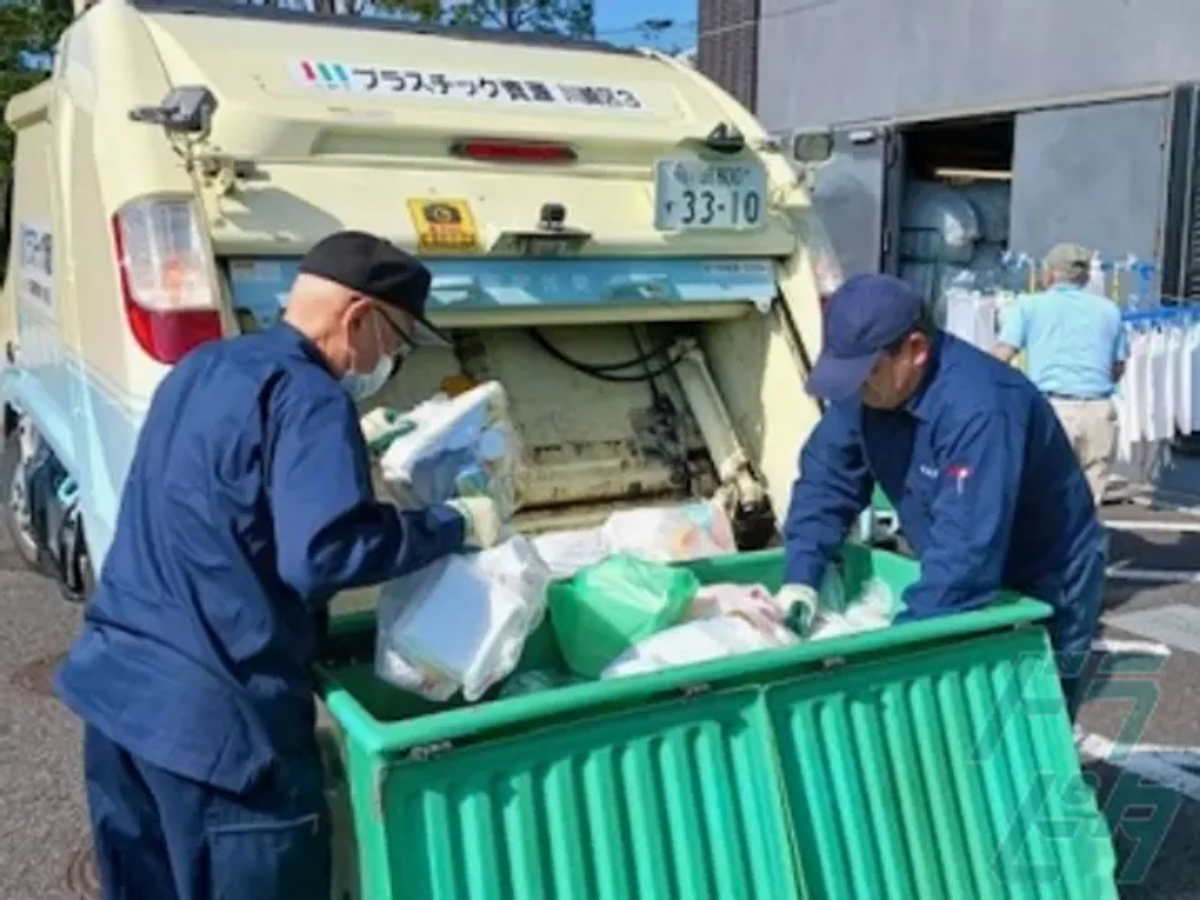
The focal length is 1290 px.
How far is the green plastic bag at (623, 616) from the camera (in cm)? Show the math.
Opposite edges: (562, 659), (692, 572)
Real span ≈ 33.4 cm
Span in the image = sqrt((692 - 562)^2 + (659 - 572)^2) = 156 px
Depth = focal length * real span / span in the image = 1290 * 33.4 / 156 = 276.2 cm
